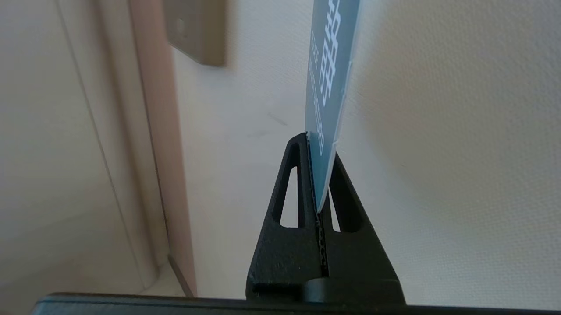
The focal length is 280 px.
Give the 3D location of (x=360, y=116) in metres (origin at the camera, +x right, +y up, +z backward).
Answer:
(0.037, 0.020, -0.129)

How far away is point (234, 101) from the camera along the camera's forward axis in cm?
22.1

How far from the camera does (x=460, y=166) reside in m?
0.10

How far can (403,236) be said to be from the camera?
0.13 m

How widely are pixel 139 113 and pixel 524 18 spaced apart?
707mm

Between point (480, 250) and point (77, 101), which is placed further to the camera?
point (77, 101)

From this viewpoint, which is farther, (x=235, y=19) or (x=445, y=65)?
(x=235, y=19)

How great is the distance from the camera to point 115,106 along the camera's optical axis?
584 millimetres

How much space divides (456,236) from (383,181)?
0.118 ft

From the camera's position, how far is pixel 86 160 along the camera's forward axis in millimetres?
578

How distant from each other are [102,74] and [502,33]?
62.1 cm

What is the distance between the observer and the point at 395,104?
0.374 feet

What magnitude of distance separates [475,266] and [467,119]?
0.06 meters

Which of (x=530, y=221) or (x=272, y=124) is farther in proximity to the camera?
(x=272, y=124)

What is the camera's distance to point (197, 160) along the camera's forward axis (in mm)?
333

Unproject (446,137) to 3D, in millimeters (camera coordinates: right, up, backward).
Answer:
(61, 8, -103)

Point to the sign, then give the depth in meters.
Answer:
(330, 92), 0.078 meters

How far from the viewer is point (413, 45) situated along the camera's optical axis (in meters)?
0.10
